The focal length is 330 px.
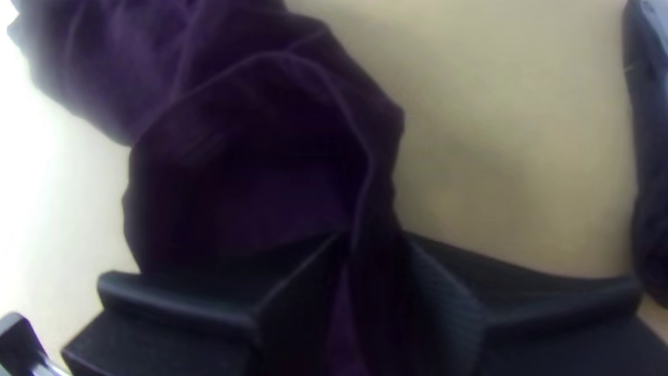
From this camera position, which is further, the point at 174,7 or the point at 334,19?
the point at 334,19

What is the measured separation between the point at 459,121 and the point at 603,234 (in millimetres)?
115

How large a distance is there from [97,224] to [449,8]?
0.250 m

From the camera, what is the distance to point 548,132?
0.524 ft

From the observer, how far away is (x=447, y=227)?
0.145 meters

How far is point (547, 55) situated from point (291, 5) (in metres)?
0.176

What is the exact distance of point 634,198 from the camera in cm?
14.9

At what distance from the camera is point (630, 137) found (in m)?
0.161

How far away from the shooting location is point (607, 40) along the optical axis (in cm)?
18.8

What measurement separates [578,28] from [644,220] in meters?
0.166

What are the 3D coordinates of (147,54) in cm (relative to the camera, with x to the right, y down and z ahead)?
(-9.9, -6.5, 13.9)

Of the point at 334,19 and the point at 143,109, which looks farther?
the point at 334,19

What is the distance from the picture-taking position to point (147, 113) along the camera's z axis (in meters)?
0.136

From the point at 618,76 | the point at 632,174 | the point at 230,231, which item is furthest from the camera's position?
the point at 618,76

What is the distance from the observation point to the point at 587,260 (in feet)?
0.458

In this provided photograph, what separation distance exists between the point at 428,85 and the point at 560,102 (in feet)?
0.305

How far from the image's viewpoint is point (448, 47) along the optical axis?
173mm

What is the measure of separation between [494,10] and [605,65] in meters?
0.108

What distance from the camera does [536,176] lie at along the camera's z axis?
15.2 cm

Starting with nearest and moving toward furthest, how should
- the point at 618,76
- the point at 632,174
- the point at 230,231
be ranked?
the point at 230,231 < the point at 632,174 < the point at 618,76

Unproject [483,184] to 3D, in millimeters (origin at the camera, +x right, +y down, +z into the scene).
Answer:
(74, -1, 151)

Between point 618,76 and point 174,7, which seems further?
point 618,76

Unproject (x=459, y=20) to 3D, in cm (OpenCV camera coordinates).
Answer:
(7.9, -10.8, 18.0)
